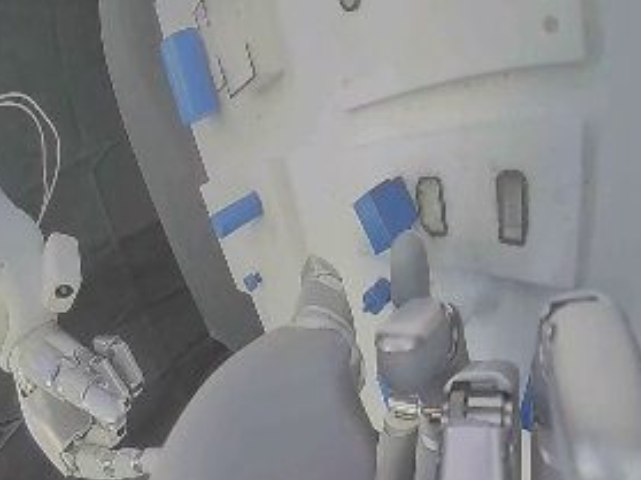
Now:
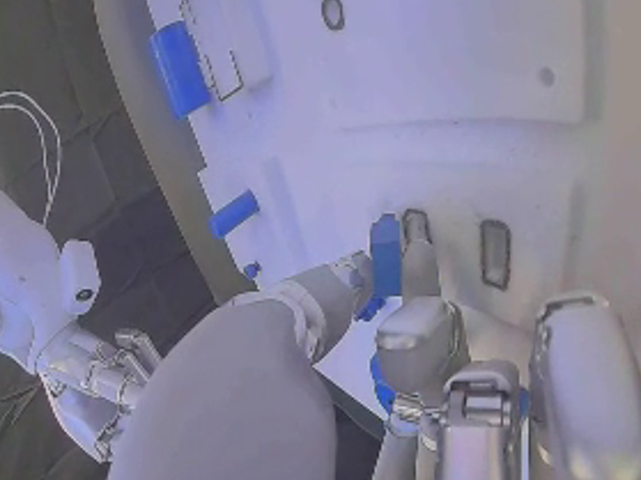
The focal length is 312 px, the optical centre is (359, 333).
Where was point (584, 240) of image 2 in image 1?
[596, 181]
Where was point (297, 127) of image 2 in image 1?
[307, 118]
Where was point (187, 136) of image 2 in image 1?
[189, 152]
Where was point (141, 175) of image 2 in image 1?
[139, 209]
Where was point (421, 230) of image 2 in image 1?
[435, 198]
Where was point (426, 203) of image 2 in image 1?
[438, 168]
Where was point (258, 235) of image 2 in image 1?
[260, 237]
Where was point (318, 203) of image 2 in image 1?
[325, 195]
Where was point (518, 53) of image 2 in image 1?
[523, 7]
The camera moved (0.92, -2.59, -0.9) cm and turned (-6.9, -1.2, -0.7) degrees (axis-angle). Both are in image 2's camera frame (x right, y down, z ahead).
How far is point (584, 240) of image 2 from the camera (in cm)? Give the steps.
In image 1: (596, 181)
Lens distortion: too large to triangulate
Estimated depth ≈ 8.7 cm
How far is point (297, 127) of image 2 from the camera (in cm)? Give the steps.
In image 1: (307, 118)
Lens distortion: too large to triangulate
Estimated depth ≈ 15.9 cm
